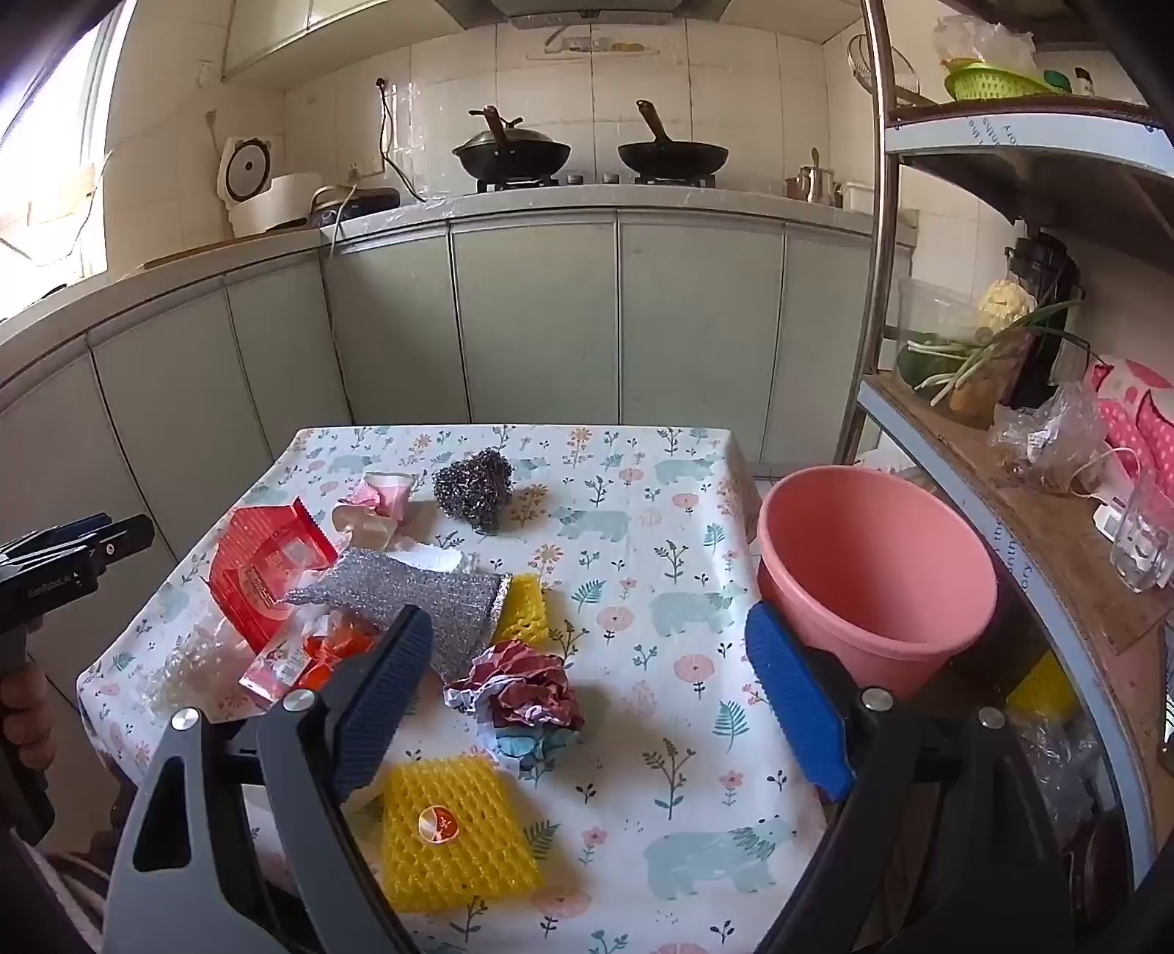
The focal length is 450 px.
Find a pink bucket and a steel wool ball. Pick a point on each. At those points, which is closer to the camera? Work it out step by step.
Pink bucket: pixel (874, 566), depth ≈ 40.7 cm
Steel wool ball: pixel (474, 478), depth ≈ 35.1 cm
Comparison: 35.1 < 40.7
Closer to the camera: steel wool ball
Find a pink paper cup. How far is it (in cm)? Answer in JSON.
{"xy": [389, 492], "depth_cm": 35.7}
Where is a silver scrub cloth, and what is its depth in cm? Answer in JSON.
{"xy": [434, 595], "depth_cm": 25.5}
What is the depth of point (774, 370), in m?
1.06
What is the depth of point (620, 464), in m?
0.43
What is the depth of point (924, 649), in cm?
21.3
